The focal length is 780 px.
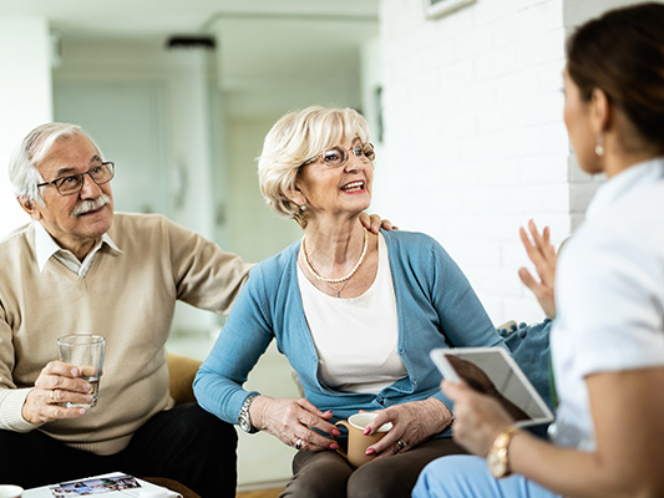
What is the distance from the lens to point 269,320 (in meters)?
1.95

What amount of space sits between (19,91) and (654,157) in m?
5.41

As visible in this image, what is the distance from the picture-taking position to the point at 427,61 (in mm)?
3129

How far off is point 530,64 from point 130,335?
153 cm

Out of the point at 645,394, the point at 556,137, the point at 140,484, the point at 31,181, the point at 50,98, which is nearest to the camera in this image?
the point at 645,394

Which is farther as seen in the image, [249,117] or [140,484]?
[249,117]

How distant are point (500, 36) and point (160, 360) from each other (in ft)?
5.16

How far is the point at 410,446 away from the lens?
166cm

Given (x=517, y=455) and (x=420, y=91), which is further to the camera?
(x=420, y=91)

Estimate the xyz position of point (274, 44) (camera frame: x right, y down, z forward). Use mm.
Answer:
(-447, -1599, 6045)

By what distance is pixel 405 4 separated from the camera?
3.28 metres

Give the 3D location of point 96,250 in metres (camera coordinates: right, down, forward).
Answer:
(-0.65, 0.01, 2.15)

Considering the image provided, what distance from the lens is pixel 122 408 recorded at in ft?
6.79

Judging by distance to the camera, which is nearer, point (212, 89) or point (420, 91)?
point (420, 91)

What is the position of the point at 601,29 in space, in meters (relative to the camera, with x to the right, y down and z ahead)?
(0.34, -0.28, 0.98)

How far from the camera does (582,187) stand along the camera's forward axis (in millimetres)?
2415

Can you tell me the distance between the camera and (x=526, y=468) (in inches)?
39.3

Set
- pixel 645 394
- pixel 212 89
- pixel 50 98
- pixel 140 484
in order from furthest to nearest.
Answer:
pixel 212 89 → pixel 50 98 → pixel 140 484 → pixel 645 394

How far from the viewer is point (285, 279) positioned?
75.6 inches

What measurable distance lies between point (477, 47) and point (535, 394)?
192 centimetres

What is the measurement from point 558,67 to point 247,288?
1.23 m

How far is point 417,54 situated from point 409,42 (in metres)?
0.09

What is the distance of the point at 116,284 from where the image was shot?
2140 mm
